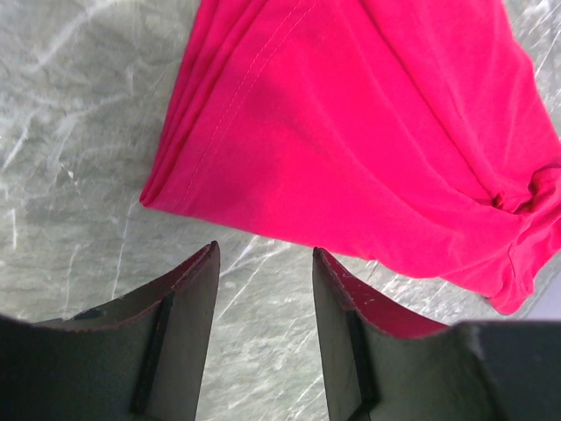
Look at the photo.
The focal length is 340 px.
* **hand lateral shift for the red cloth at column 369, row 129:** 6.5 cm right
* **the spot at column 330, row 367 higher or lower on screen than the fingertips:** lower
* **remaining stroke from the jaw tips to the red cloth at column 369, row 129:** 10.9 cm
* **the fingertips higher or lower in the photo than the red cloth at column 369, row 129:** lower
